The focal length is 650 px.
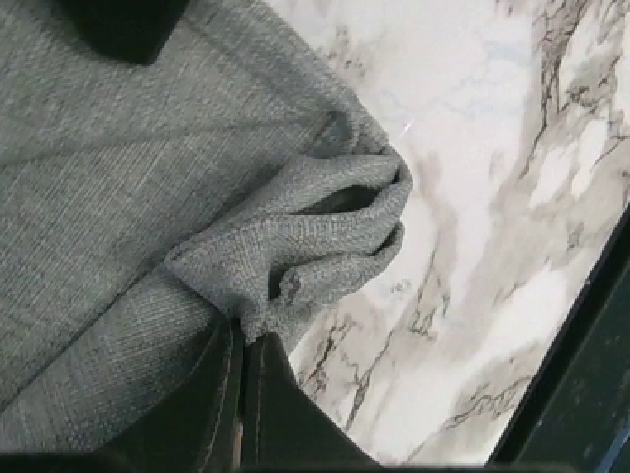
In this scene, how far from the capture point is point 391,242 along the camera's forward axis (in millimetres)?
165

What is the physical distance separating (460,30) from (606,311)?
0.14 meters

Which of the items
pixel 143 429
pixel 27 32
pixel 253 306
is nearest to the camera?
pixel 143 429

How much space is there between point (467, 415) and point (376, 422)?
1.70 inches

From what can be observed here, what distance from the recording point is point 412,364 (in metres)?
0.21

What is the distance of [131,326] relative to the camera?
13.9 cm

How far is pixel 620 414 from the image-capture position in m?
0.29

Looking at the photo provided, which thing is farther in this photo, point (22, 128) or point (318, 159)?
point (318, 159)

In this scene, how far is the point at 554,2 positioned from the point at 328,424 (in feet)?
0.55

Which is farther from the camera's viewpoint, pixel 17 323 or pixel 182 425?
pixel 17 323

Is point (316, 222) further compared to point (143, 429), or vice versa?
point (316, 222)

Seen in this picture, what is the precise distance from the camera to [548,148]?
0.22 metres

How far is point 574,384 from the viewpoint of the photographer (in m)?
0.27

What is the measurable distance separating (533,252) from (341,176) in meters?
0.11

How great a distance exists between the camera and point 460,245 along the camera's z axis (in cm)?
20.9

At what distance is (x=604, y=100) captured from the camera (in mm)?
229

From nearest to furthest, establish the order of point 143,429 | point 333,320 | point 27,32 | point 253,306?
point 143,429 → point 27,32 → point 253,306 → point 333,320

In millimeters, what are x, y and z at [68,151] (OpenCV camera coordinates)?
(-49, -17, 127)

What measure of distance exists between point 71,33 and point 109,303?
5.8 centimetres

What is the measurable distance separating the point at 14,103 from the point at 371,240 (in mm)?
84

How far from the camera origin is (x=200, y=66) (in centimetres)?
13.4

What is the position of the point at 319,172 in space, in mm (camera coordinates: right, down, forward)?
(1, -14, 148)

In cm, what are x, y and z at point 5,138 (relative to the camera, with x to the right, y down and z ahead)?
(-5.7, -1.8, 11.8)
